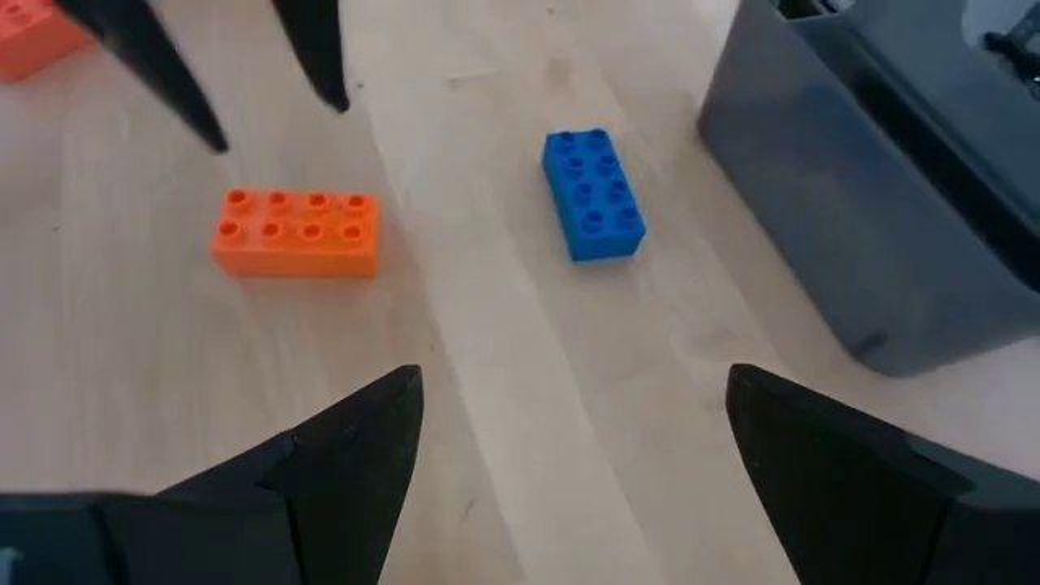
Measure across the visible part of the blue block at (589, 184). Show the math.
Physical size ≈ 6.5 cm
Edges: (573, 130), (612, 258)
Size in the image = √((612 − 573)² + (258 − 130)²) = 134 px
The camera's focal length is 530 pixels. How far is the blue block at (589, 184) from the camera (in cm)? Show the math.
Depth = focal length × physical size ÷ size in the image = 530 × 6.5 ÷ 134 = 25.7 cm
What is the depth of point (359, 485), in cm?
7.6
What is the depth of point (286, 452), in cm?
6.8
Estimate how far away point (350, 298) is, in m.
0.224
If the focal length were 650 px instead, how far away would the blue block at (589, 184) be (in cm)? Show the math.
Depth = focal length × physical size ÷ size in the image = 650 × 6.5 ÷ 134 = 31.5 cm
